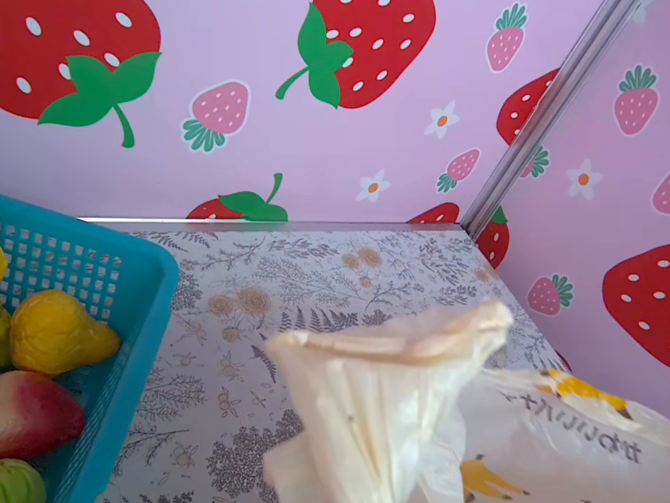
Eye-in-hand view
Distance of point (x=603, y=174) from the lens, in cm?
72.6
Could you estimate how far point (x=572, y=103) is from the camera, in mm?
769
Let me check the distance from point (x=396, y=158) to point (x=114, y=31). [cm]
42.1
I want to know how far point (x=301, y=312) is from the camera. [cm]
60.0
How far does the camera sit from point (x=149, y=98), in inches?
21.0
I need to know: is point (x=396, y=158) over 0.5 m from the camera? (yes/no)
Yes
